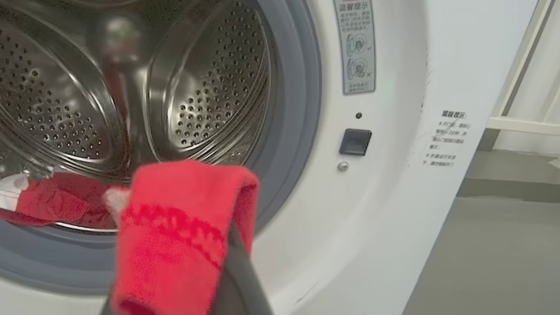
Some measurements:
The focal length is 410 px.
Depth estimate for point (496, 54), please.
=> That's 13.0 inches.
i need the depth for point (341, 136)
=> Around 13.5 inches.
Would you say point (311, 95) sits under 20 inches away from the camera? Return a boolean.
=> True
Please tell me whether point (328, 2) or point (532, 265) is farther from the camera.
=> Point (532, 265) is further.
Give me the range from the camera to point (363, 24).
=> Point (363, 24) sits about 12.1 inches away.
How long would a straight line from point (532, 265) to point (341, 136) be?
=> Straight line: 43.0 inches.
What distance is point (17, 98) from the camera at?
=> That's 22.4 inches.
